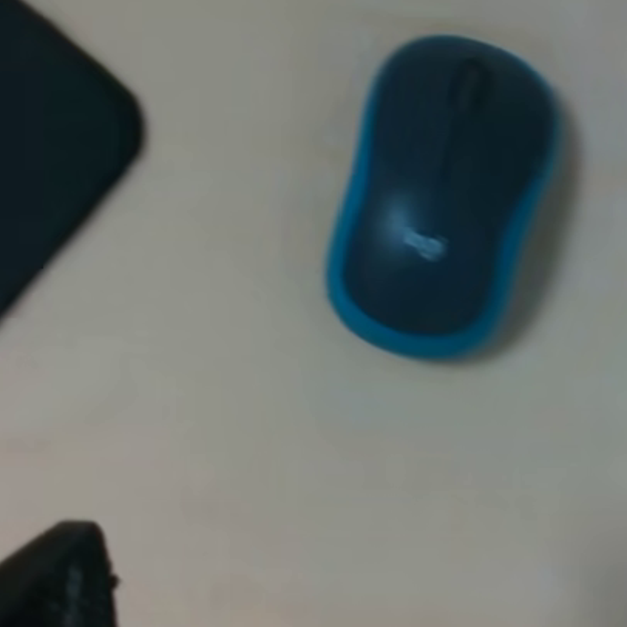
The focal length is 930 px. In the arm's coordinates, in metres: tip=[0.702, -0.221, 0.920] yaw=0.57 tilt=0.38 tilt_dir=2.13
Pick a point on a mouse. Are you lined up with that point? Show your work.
Mouse: pixel (457, 145)
Where the gripper would land: (445, 439)
Offset right in the picture ≈ 0.003 m
Offset up in the picture ≈ 0.087 m
Picture right, in the arm's axes = (cos(yaw), sin(yaw)) = (cos(0.57), sin(0.57)) = (0.842, 0.540)
Picture up, in the arm's axes = (-sin(yaw), cos(yaw)) = (-0.540, 0.842)
Move = offset right * picture right + offset up * picture up = 0.003 * (0.842, 0.540) + 0.087 * (-0.540, 0.842) = (-0.044, 0.075) m
Goal = tip + move = (0.702, -0.221) + (-0.044, 0.075) = (0.658, -0.146) m
Distance to move = sqrt((-0.044)^2 + 0.075^2) = 0.087 m
Lined up (within 0.02 m)? 0.087 >= 0.02, so no
